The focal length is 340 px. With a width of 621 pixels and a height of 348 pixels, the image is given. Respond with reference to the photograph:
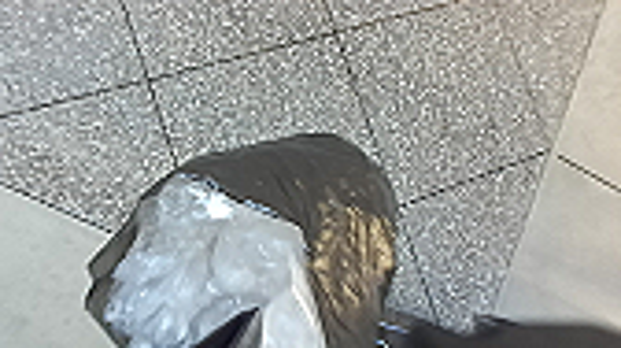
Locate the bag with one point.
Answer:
[356,223]

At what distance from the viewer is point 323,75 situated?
0.991 meters

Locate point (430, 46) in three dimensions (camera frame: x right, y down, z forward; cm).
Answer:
(38.5, -41.1, 107.5)

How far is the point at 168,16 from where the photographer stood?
92.7cm

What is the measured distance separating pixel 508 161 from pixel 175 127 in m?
1.013

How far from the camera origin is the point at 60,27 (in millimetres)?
868

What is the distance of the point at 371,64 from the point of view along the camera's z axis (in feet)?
3.362

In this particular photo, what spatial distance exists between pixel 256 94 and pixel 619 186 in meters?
1.263

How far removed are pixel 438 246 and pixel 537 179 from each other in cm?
42.6

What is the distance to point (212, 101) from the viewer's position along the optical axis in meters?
0.916

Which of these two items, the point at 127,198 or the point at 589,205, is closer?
the point at 127,198

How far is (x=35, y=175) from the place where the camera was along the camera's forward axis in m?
0.802

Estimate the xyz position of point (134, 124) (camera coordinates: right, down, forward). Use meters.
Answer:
(-0.454, -0.130, 0.866)

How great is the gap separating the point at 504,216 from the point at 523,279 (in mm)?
198

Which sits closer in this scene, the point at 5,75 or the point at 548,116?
the point at 5,75

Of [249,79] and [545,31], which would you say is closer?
[249,79]

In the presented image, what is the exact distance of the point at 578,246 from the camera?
1.089 meters

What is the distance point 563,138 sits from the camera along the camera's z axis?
44.57 inches
